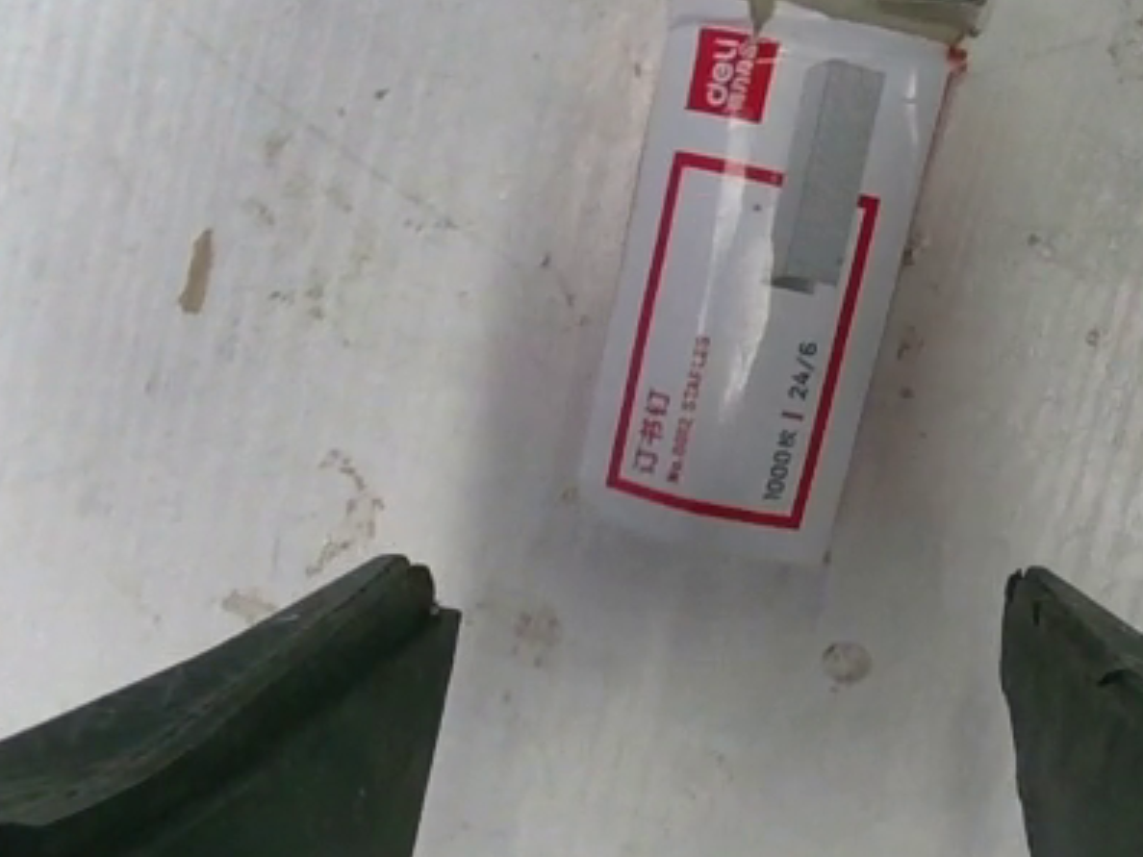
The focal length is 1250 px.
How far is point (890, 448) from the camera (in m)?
0.177
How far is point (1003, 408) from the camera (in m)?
0.175
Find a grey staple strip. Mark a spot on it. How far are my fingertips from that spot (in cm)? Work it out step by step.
Where the fingertips would meet: pixel (714, 587), depth ≈ 14.9 cm
Grey staple strip: pixel (844, 85), depth ≈ 15.0 cm
Forward = object depth - fingertip depth = 15.0 - 14.9 = 0.1 cm
Right of the fingertips ≈ 1.5 cm
Down from the fingertips ≈ -6.0 cm
Distance = sqrt(forward^2 + right^2 + down^2) = sqrt(0.1^2 + 1.5^2 + (-6.0)^2) = 6.2 cm
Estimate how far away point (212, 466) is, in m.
0.186
